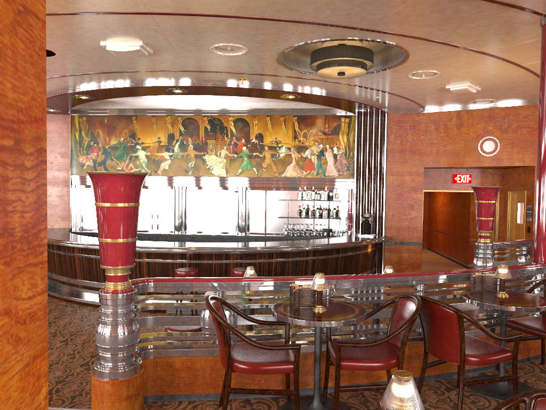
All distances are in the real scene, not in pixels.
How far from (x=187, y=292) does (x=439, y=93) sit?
5306mm

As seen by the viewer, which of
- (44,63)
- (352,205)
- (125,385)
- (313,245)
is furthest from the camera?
(352,205)

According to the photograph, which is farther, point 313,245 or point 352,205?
point 352,205

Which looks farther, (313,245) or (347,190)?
(347,190)

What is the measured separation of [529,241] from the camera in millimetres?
6803

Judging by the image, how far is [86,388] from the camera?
179 inches

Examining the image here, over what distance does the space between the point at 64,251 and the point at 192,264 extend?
245 centimetres

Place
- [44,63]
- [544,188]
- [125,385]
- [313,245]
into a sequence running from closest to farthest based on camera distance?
[44,63]
[125,385]
[544,188]
[313,245]

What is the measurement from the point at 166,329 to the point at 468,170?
764cm

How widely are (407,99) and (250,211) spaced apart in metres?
4.07

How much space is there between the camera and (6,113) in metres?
0.85

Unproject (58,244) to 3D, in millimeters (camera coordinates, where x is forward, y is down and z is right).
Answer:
(7796, 538, -3539)

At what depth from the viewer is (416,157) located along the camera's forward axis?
31.7ft

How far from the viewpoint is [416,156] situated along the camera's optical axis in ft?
31.7

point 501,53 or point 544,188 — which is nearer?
point 544,188

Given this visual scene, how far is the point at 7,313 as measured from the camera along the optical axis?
33.9 inches

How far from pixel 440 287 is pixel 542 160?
175 cm

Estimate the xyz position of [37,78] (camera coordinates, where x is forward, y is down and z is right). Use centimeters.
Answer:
(98, -27, -49)

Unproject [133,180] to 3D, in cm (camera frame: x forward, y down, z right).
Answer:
(298, -19, -88)

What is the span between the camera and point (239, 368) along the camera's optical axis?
2.93 metres

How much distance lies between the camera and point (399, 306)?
11.1ft

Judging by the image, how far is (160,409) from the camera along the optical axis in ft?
10.7

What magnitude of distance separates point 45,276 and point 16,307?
137 mm
